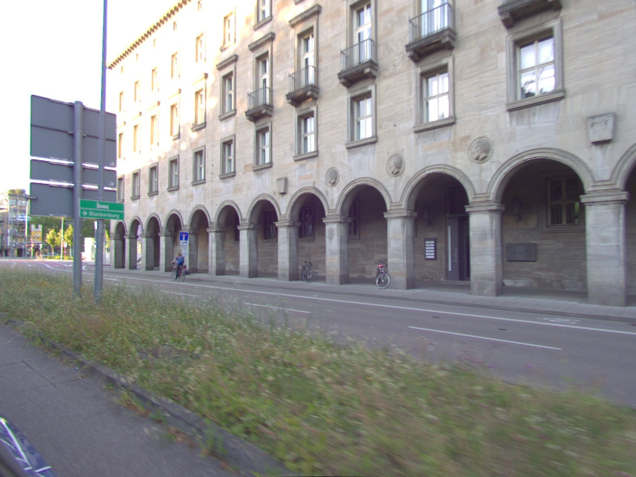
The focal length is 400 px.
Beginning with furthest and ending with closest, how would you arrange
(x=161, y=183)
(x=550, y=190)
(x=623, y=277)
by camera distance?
(x=161, y=183) → (x=550, y=190) → (x=623, y=277)

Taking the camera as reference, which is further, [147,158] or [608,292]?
[147,158]

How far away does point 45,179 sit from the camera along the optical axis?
998cm

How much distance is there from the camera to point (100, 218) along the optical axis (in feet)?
30.3

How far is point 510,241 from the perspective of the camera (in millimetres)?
16739

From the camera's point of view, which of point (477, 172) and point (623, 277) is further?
point (477, 172)

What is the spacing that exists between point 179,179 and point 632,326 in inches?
1119

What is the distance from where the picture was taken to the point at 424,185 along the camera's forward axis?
16.6m

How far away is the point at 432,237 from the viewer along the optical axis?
63.2 feet

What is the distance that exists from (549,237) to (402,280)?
6.04 meters

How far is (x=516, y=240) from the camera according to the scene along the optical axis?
16.6 metres

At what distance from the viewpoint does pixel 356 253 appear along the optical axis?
2254 cm

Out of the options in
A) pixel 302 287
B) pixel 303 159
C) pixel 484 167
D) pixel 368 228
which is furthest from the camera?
pixel 368 228

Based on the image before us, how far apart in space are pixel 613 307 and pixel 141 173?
34.5 metres

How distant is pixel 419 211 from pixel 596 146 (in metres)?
8.70

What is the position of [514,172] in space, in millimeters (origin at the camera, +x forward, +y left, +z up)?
(13904, -6953, 2276)

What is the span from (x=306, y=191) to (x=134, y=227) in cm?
2313

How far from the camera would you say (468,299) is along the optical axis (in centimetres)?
1329

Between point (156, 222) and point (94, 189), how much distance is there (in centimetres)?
2491

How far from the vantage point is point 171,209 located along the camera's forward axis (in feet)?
101

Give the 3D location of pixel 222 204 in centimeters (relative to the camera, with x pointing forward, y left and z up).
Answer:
(2584, 617, 211)

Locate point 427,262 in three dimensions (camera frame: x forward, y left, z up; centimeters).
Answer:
(1943, -541, -114)

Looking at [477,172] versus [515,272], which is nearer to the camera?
[477,172]
